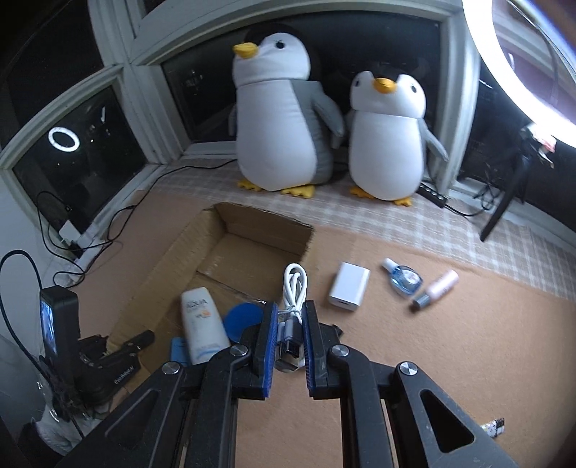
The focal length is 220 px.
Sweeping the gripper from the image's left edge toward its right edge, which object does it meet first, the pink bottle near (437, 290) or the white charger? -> the white charger
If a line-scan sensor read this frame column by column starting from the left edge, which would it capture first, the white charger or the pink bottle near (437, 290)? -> the white charger
